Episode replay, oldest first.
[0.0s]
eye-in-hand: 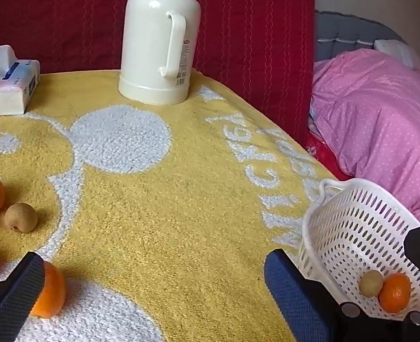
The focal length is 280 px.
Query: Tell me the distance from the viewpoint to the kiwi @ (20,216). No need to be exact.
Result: ~182mm
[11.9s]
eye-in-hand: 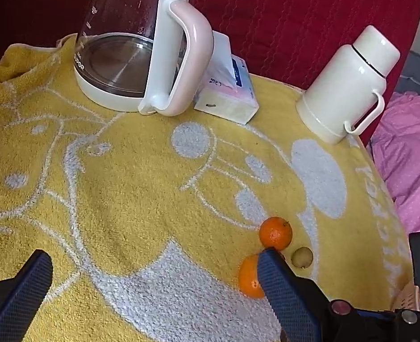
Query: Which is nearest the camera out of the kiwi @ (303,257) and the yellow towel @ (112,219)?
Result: The yellow towel
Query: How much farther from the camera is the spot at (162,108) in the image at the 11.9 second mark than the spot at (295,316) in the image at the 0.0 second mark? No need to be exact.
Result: 224mm
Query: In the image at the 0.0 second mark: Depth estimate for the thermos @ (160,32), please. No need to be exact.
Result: ~364mm
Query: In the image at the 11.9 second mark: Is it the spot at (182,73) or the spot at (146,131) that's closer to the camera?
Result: The spot at (182,73)
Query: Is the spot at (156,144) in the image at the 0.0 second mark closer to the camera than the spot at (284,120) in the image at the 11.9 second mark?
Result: Yep
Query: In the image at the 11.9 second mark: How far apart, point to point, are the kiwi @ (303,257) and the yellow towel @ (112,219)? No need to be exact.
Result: ~223mm
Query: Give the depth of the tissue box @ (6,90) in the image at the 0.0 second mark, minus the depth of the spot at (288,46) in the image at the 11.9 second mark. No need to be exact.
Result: -611mm
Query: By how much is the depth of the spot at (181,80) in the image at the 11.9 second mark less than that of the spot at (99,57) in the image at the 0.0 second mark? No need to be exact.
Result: 526mm
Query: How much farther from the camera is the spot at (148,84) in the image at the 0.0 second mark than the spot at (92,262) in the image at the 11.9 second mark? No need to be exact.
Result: 201mm
